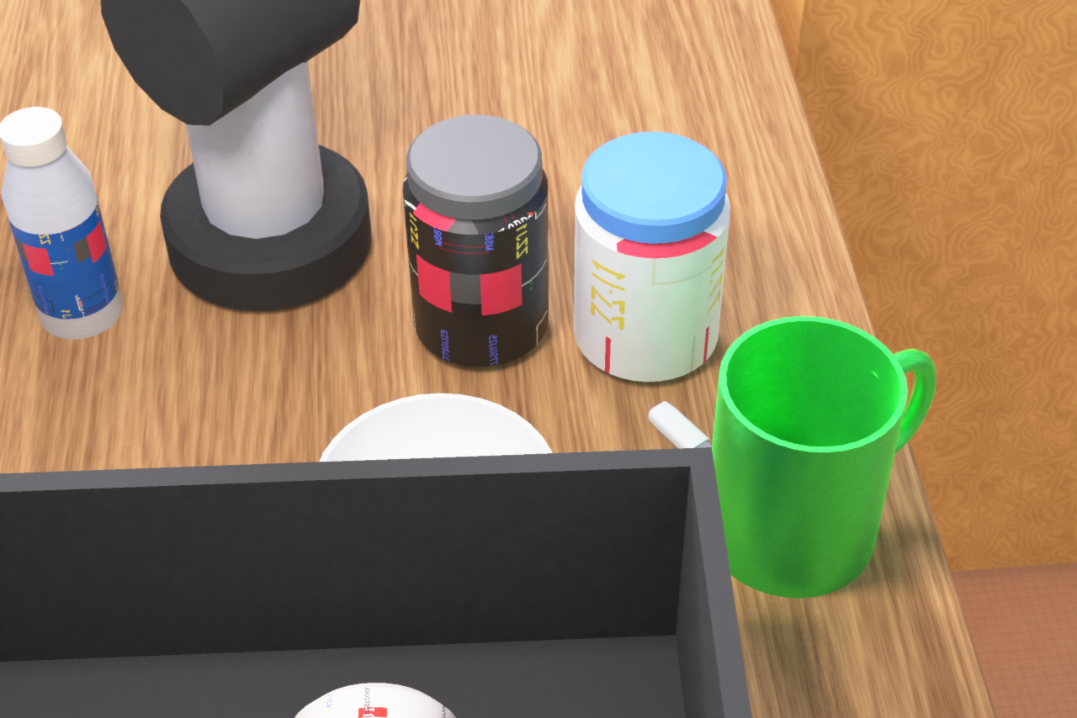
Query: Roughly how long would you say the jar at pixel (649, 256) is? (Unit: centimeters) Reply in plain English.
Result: Looks like 12.6 cm.
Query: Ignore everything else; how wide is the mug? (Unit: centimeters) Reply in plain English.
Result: Something like 8.2 cm.
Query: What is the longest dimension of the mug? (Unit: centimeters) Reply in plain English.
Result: I make the mug about 12.9 cm.
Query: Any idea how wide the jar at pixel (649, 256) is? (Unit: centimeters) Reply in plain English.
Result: Probably around 7.4 cm.
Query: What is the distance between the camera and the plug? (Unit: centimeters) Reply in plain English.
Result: Roughly 84.8 cm.
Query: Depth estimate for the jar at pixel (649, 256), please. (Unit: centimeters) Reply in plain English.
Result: About 81.4 cm from the camera.
